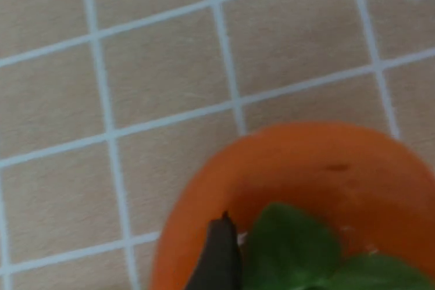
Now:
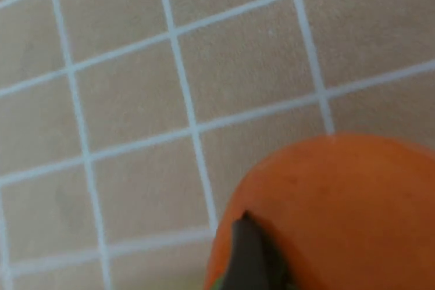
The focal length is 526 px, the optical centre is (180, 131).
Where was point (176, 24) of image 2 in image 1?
[99, 27]
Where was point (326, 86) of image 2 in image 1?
[241, 94]
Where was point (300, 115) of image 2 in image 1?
[216, 122]
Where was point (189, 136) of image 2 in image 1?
[105, 142]
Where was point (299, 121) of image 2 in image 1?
[215, 128]
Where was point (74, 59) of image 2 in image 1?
out of view
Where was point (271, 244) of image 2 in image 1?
on the gripper
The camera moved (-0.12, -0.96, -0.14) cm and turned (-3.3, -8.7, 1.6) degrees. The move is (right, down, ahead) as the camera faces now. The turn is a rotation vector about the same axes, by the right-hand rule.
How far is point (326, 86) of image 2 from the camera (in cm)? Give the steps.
In image 1: (241, 94)
Lens distortion: small
Without the rotation = (241, 94) rotated by (3.3, 8.7, -1.6) degrees = (323, 59)
Parallax in y = 59 − 86 = -27 px
Pixels from centre = 59 − 131 = -72 px
Depth = (focal length × move down − pixels from centre × move ahead) ÷ parallax = (526 × (-0.96) − (-72) × (-0.14)) ÷ (-27) = (-504.96 − 10.08) ÷ (-27) = -515.04 ÷ (-27) = 19.1 cm
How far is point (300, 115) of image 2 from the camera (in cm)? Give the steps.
In image 1: (216, 122)
Lens distortion: small
Without the rotation = (216, 122) rotated by (3.3, 8.7, -1.6) degrees = (297, 89)
Parallax in y = 89 − 115 = -26 px
Pixels from centre = 89 − 131 = -42 px
Depth = (focal length × move down − pixels from centre × move ahead) ÷ parallax = (526 × (-0.96) − (-42) × (-0.14)) ÷ (-26) = (-504.96 − 5.88) ÷ (-26) = -510.84 ÷ (-26) = 19.6 cm
